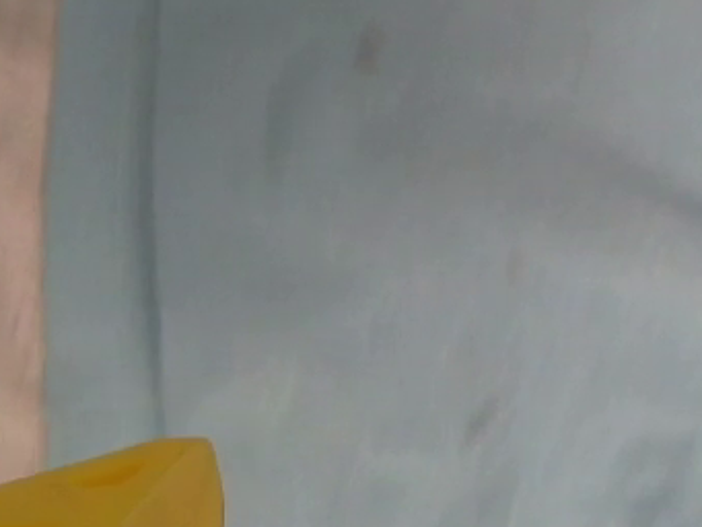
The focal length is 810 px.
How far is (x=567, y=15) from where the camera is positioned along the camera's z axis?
0.164 metres

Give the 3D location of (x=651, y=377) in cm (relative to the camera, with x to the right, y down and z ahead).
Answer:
(6.8, 2.6, 17.8)

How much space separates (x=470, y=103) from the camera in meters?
0.162

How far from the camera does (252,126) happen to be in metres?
0.155

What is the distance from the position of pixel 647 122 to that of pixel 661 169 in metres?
0.011

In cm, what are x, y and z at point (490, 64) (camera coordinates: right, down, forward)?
(2.9, -4.1, 16.2)

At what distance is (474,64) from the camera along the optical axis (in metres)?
0.161

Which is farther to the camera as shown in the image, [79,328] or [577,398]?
[577,398]

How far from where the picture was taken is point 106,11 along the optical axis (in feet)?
0.485

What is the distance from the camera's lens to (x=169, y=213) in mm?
155

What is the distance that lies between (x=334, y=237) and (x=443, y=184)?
2.5cm

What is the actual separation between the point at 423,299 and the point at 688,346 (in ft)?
0.213

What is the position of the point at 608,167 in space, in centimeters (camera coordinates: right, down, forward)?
(5.6, -2.1, 17.0)

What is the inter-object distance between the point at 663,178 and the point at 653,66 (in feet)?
0.082

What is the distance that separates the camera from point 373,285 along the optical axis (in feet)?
0.536

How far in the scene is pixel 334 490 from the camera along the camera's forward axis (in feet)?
0.548

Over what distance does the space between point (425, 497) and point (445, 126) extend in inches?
3.00

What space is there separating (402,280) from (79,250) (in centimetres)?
6.0

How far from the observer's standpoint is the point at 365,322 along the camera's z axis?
164mm

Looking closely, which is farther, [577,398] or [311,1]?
[577,398]

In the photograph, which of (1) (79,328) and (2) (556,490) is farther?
(2) (556,490)
